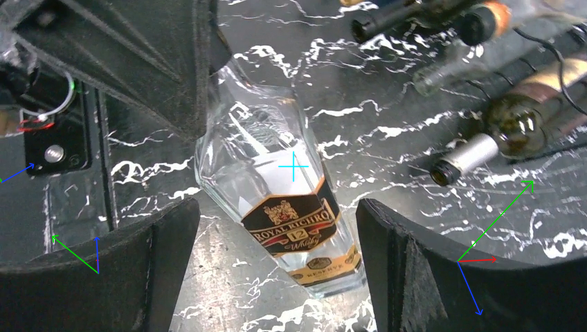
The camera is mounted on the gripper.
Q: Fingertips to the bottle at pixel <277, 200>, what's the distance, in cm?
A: ~1.6 cm
